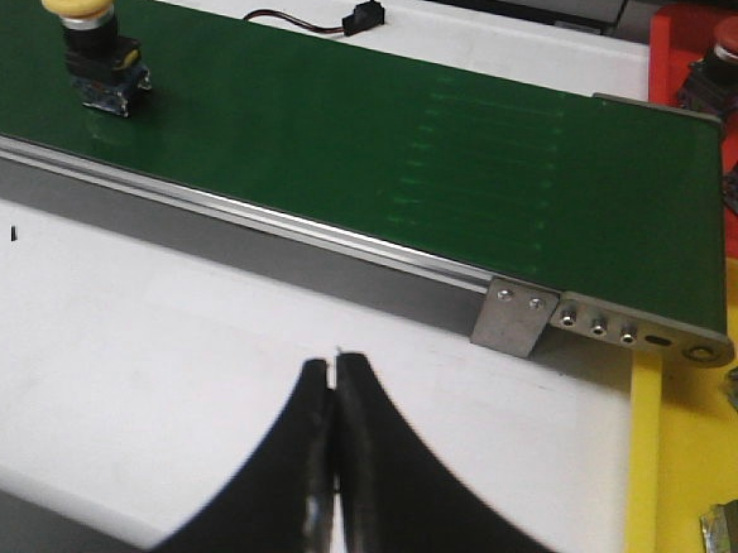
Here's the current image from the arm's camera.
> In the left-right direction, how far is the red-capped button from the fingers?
25.7 cm to the right
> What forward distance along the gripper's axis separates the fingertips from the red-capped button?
34.0 cm
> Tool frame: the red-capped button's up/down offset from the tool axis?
5.1 cm up
